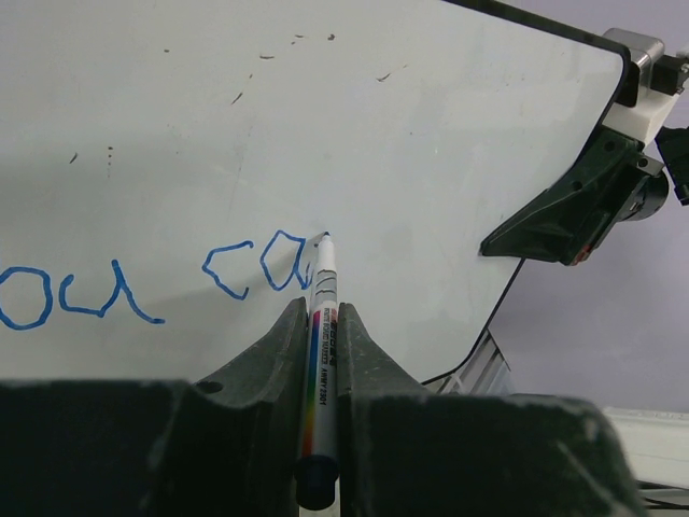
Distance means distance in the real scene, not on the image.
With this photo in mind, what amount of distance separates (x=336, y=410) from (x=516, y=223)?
0.825 ft

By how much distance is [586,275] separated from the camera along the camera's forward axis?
0.629 meters

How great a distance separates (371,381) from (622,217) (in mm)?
333

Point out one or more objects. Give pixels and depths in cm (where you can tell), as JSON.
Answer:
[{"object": "board", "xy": [324, 120]}, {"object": "white marker", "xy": [320, 345], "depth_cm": 11.6}]

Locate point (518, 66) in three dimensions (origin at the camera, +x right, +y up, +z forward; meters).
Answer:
(0.091, 0.101, 0.216)

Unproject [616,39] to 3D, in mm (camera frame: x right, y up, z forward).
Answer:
(184, 149, 280)

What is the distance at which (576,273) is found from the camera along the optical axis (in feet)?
2.085

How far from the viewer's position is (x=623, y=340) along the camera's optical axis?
62.9cm

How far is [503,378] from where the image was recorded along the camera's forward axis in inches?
28.00

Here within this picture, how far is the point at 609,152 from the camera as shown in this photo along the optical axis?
289 mm

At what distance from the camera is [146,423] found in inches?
1.31

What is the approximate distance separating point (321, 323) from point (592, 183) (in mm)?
256

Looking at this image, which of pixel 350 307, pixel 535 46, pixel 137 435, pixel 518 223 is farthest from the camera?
pixel 518 223

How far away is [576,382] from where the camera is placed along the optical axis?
27.07 inches

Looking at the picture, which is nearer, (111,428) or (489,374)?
(111,428)

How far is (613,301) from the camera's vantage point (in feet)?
2.036

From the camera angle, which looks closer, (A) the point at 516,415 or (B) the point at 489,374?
(A) the point at 516,415

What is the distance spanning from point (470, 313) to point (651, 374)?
1.462ft
